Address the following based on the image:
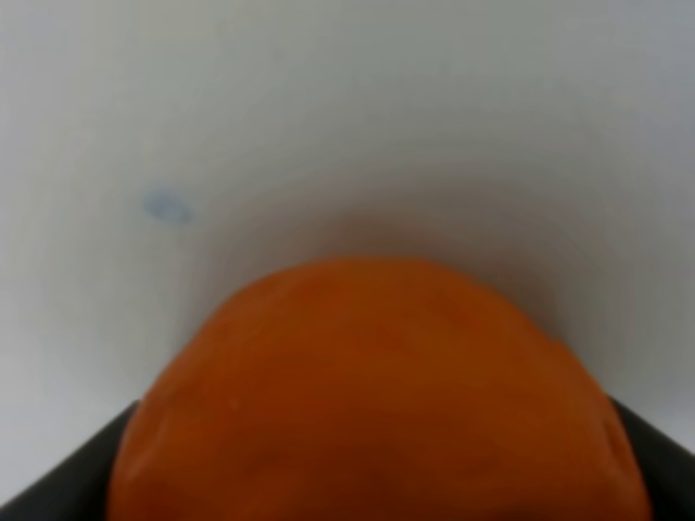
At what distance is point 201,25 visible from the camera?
100mm

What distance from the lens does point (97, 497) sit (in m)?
0.11

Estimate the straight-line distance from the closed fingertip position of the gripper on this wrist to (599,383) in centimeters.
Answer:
4.3

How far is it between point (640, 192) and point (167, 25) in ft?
0.26

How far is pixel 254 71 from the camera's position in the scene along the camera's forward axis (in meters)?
0.10

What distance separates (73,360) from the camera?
0.12 m

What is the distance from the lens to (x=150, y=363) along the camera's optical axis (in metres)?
0.12

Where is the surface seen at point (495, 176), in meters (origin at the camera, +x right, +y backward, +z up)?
(0.025, -0.108, 0.015)

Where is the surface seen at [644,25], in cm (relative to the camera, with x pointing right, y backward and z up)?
(4.5, -9.9, 3.6)

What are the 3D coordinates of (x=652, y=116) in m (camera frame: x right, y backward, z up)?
(0.048, -0.103, 0.023)

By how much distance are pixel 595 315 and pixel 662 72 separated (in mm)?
42

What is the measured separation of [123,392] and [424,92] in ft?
0.26

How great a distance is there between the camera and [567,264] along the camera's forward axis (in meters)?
0.11

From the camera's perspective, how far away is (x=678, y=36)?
0.10 m

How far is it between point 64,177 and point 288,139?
0.125ft

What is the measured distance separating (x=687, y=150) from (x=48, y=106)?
0.10 m

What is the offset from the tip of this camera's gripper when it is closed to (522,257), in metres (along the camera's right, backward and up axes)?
(0.026, 0.006, 0.032)

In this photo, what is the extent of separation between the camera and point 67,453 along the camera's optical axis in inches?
3.97

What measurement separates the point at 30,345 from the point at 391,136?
7.6 centimetres

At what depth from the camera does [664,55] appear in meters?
0.10

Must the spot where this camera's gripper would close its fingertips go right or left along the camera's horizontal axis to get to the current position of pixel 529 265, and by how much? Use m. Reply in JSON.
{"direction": "right", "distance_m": 0.027}
